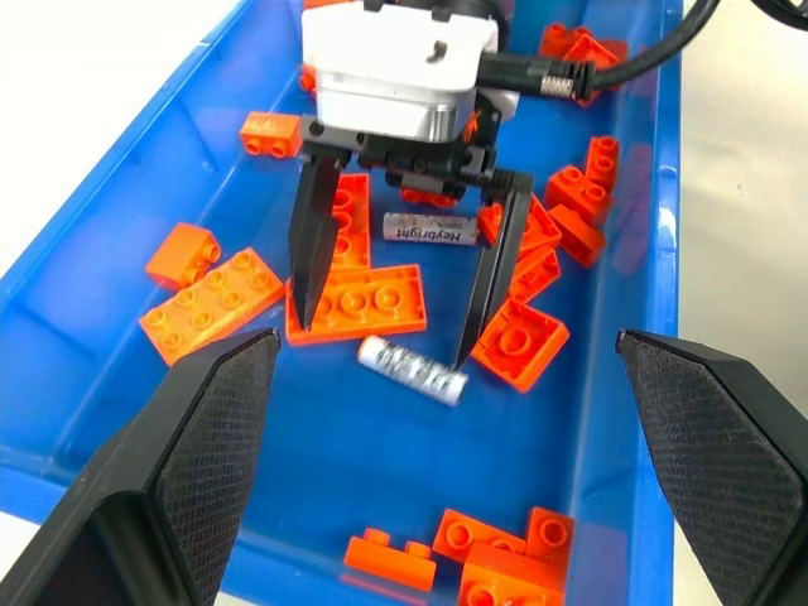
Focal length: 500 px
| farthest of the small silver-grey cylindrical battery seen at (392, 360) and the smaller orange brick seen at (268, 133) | smaller orange brick |
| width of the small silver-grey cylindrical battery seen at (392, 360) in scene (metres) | 0.013 |
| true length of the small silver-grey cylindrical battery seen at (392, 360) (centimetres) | 4.5 |
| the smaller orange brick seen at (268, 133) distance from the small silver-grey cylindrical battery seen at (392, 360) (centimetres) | 14.9 |
